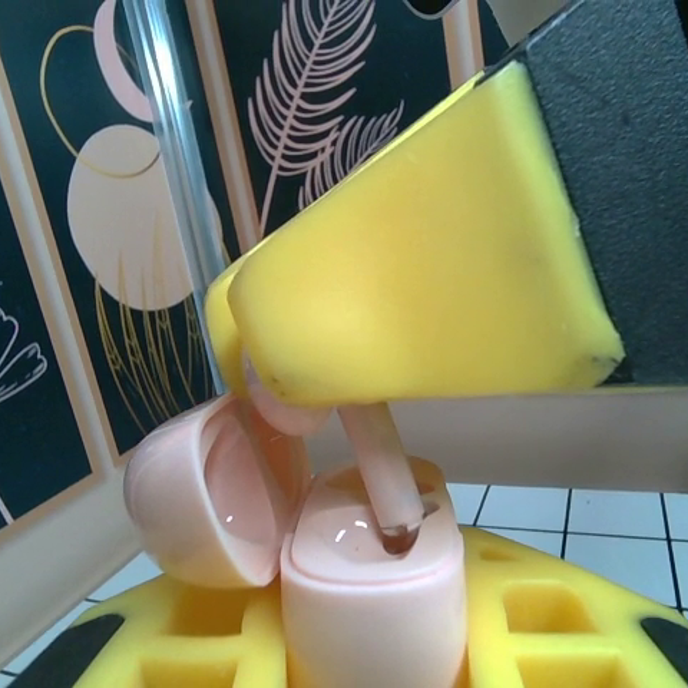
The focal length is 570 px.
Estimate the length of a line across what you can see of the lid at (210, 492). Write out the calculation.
True span ≈ 2.2 cm
Edges: (180, 580), (243, 402)
Span in the image = √((243 − 180)² + (580 − 402)²) = 189 px
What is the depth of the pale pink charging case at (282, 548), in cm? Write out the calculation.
True span ≈ 3.8 cm
Edges: (127, 496), (464, 609)
Span in the image = √((464 − 127)² + (609 − 496)²) = 355 px
Distance = focal length × true span / span in the image = 570 × 3.8 / 355 = 6.1 cm
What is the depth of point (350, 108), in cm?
73.3
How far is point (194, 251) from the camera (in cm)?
86.0
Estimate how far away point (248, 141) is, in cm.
80.0
